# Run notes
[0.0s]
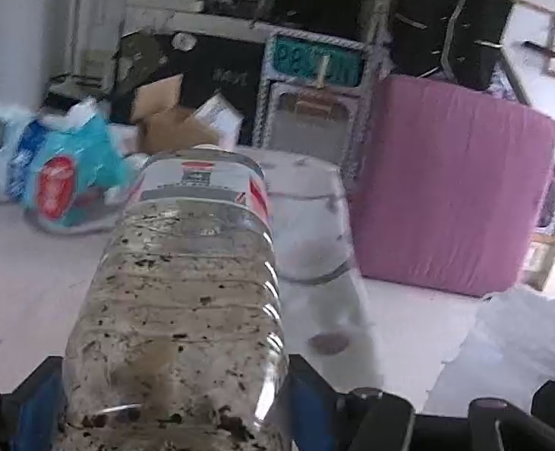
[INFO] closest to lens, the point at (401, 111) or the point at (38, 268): The point at (38, 268).
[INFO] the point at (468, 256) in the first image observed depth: 207 cm.
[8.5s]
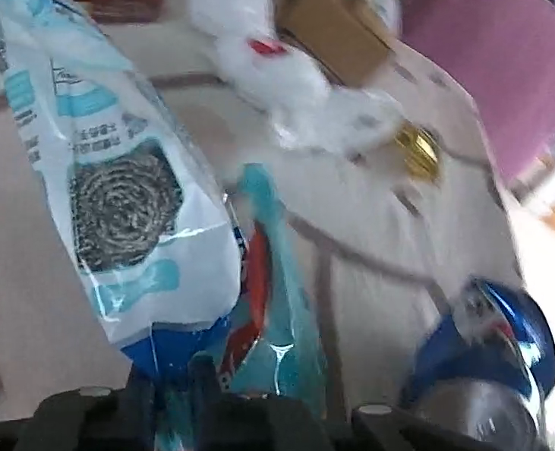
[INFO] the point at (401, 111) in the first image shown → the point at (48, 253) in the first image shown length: 170 cm.
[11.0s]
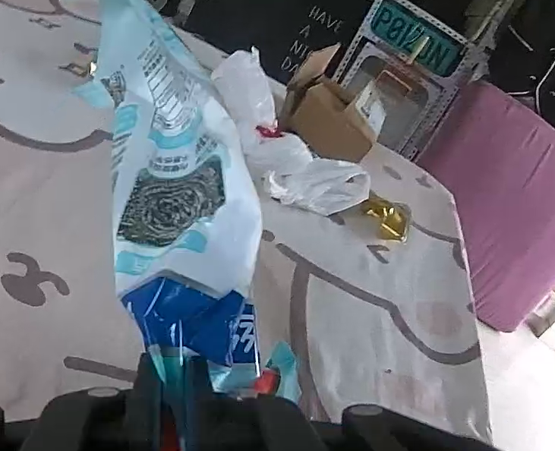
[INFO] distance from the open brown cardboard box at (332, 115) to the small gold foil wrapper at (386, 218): 11 cm.
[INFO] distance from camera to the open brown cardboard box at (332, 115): 51 cm.
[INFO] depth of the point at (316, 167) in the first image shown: 69 cm.
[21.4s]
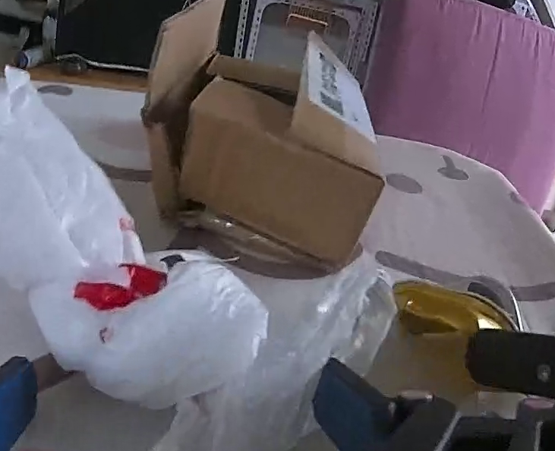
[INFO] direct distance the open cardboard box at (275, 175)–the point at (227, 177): 2 cm.
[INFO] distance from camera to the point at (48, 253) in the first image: 38 cm.
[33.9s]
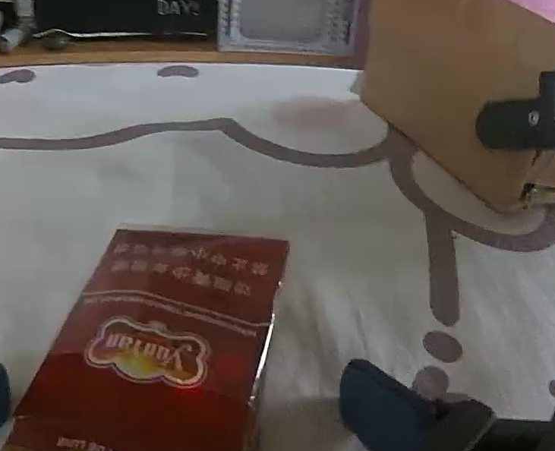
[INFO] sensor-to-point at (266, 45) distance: 177 cm.
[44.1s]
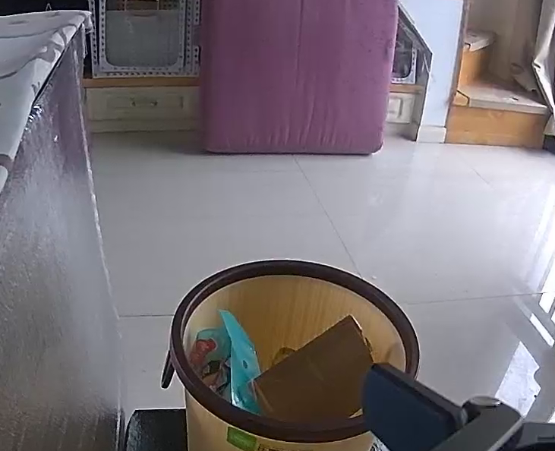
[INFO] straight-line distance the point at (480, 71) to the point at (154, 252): 209 cm.
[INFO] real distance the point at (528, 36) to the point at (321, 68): 139 cm.
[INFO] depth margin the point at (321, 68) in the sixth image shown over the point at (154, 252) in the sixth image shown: 50 cm.
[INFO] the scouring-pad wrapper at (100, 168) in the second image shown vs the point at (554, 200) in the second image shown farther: The point at (554, 200) in the second image shown.
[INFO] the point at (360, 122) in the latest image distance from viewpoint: 216 cm.
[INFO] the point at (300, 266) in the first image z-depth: 44 cm.
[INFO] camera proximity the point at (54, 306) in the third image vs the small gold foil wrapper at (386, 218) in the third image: The point at (54, 306) in the third image.
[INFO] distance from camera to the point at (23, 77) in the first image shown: 218 cm.
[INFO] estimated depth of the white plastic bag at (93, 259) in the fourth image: 14 cm.
